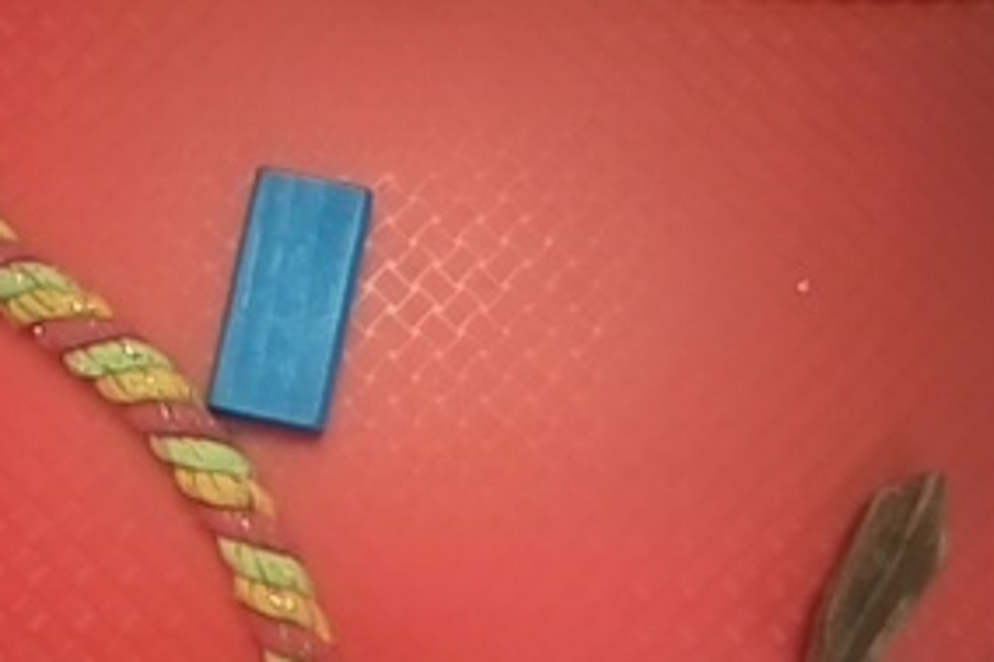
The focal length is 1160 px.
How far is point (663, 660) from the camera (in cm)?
29.4
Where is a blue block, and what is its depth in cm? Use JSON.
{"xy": [295, 302], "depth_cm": 28.7}
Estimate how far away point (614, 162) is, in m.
0.304
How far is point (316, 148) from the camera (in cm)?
30.3
